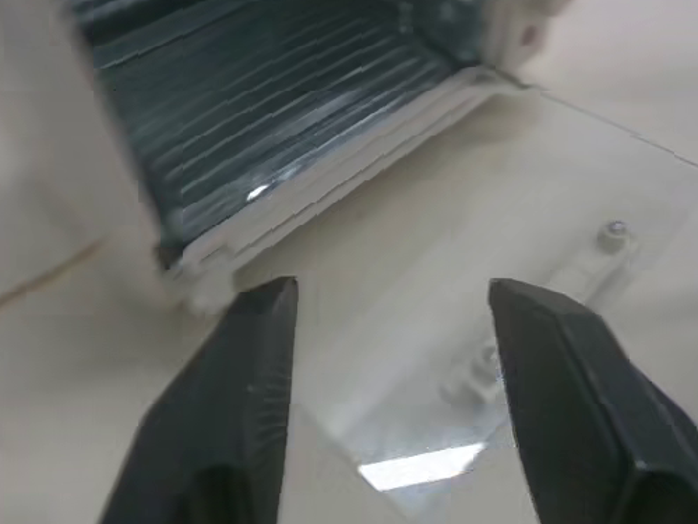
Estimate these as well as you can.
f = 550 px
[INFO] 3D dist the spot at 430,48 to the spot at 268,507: 12.6 inches
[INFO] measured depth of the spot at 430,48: 13.4 inches
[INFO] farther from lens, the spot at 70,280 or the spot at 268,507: The spot at 70,280
